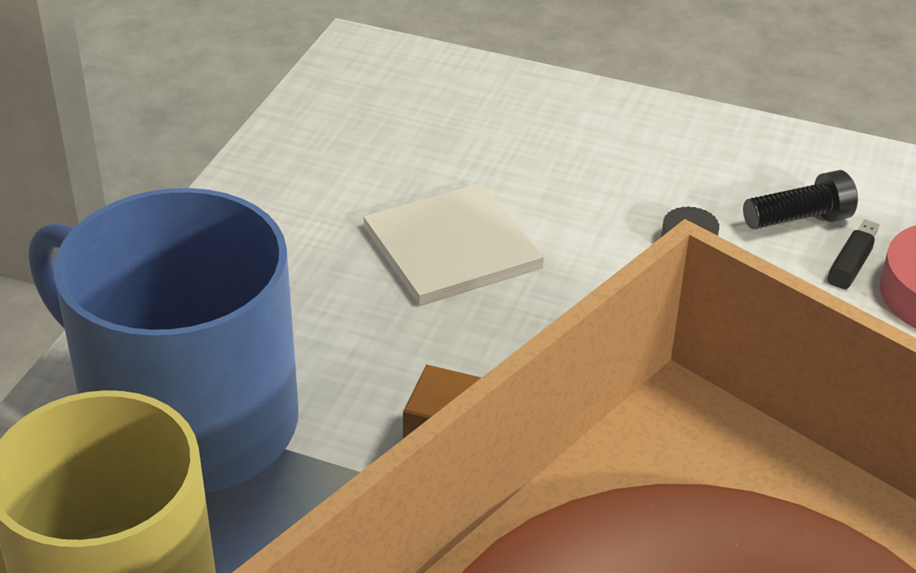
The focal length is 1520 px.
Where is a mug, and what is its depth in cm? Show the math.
Location: (176, 286)
Opposite edges: (136, 194), (237, 484)
Size in pixels = √((237 - 136)² + (484 - 194)²) = 307 px
Actual size ≈ 12.6 cm
Distance = focal length × actual size / size in pixels = 1520 × 12.6 / 307 = 62.4 cm
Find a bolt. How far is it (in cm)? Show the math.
Location: (805, 202)
Opposite edges: (743, 215), (857, 191)
Size in pixels = √((857 - 743)² + (215 - 191)²) = 116 px
Actual size ≈ 5.7 cm
Distance = focal length × actual size / size in pixels = 1520 × 5.7 / 116 = 74.7 cm
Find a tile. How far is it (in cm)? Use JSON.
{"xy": [452, 243], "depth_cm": 73.9}
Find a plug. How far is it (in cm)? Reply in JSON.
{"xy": [853, 255], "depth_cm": 73.0}
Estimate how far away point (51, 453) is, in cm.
56.4
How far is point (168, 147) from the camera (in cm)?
209.4
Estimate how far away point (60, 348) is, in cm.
68.9
